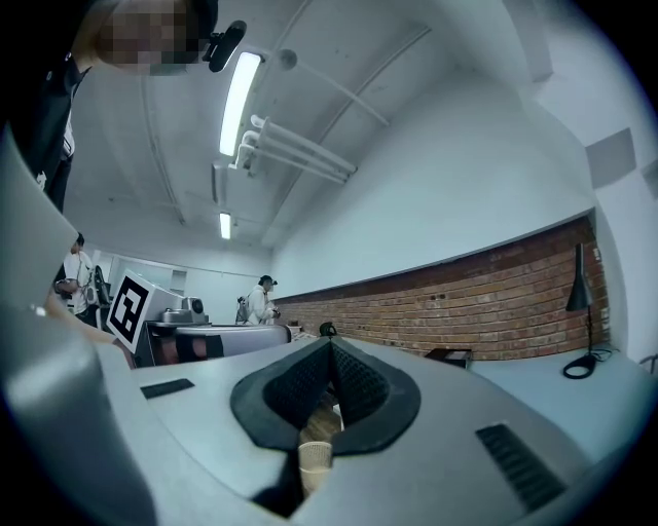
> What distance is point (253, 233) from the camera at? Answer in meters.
4.188 meters.
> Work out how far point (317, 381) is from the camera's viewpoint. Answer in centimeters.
8.1 centimeters.
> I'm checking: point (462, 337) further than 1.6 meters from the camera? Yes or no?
No.
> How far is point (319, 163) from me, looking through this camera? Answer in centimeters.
169.0 centimeters.
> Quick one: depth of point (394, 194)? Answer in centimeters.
125.3 centimeters.
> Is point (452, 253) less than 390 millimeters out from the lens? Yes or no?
No.
